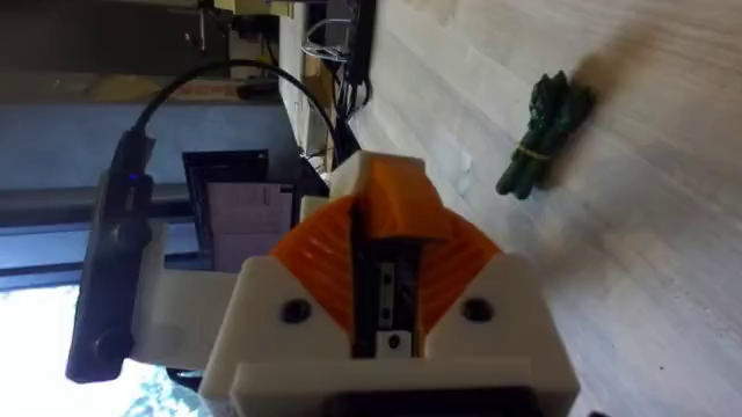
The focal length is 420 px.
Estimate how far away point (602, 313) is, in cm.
27.2
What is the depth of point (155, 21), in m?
3.236
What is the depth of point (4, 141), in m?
2.514
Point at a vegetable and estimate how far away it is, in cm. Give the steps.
Location: (545, 132)
Edge pixels: (504, 194), (573, 81)
Apparent size = sqrt((573 - 504)^2 + (194 - 81)^2) = 132 px
True size ≈ 9.2 cm
Distance = focal length * true size / apparent size = 420 * 9.2 / 132 = 29.3 cm
